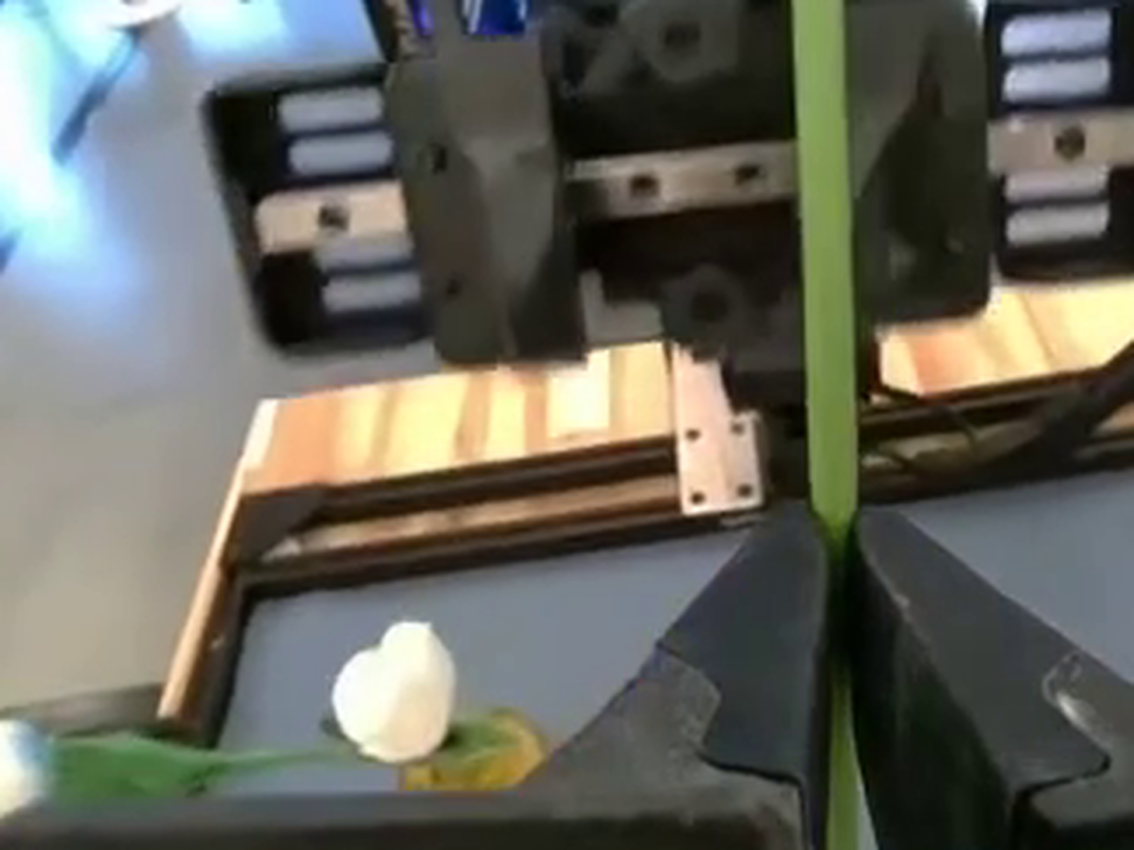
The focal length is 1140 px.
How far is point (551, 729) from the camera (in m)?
0.625
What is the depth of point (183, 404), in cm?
220.9
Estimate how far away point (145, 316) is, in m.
2.437
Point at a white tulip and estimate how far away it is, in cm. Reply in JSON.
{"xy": [390, 690], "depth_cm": 30.6}
